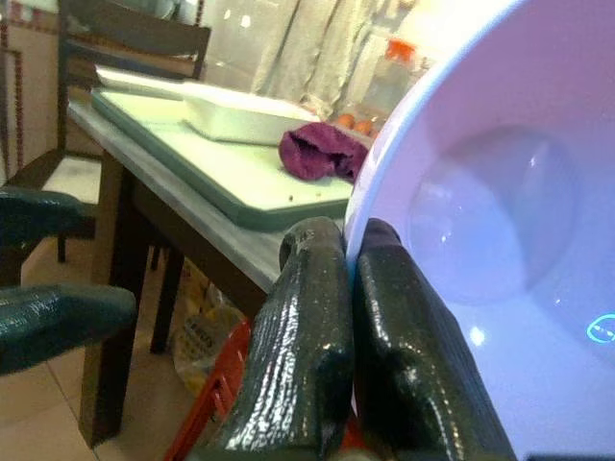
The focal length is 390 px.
Question: What distance separates point (455,157) from point (191,344)? Measure in inches. Round it. Answer in a sentence.
Answer: The estimated distance from point (191,344) to point (455,157) is 40 inches.

Question: Find the depth of point (191,344). Measure in inches. Round it. Answer in a sentence.
Answer: Point (191,344) sits 40 inches from the camera.

Question: In this picture, how far from the camera is point (569,174)? Measure in inches. Round it. Answer in a sentence.
Answer: The estimated depth of point (569,174) from the camera is 5 inches.

